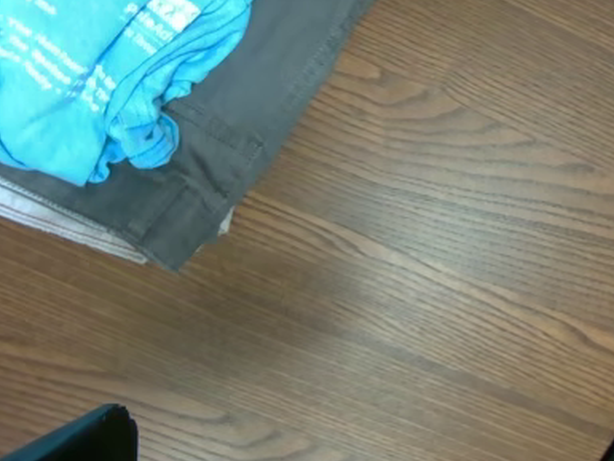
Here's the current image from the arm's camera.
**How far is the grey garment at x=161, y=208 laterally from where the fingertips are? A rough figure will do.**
left: 5 in

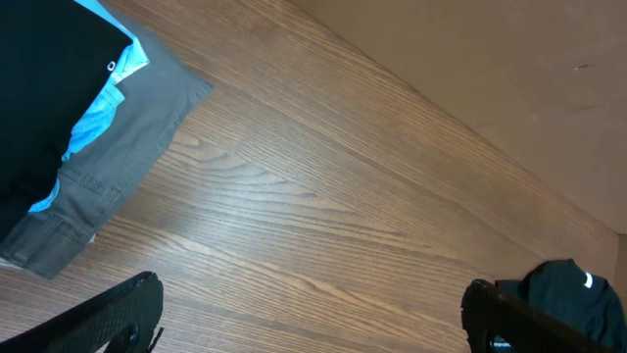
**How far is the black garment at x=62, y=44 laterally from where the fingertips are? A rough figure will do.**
left: 8 in

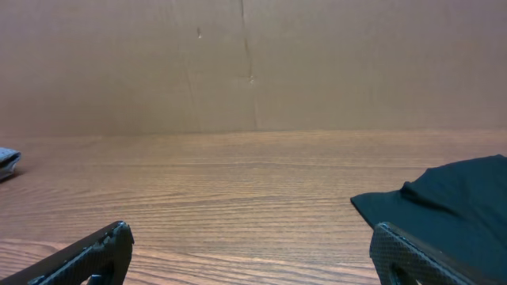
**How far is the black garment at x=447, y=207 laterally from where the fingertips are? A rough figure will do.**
right: 10 in

